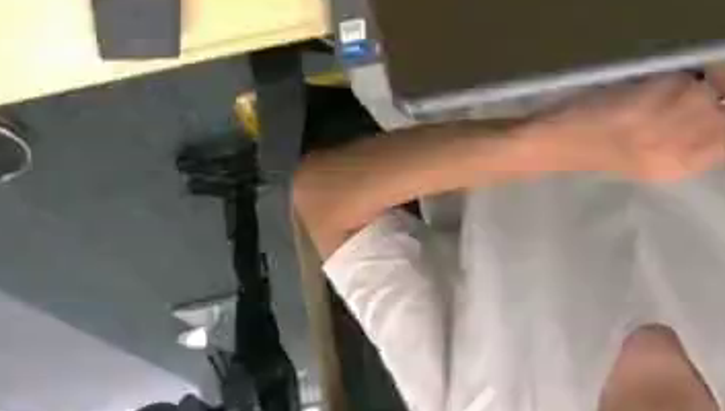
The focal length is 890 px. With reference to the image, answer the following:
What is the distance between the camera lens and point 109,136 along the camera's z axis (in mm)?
2226

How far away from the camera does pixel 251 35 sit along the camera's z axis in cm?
58.7

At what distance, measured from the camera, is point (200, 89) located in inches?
82.92

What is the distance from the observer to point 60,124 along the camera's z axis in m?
2.13

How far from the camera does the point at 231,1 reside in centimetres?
54.6
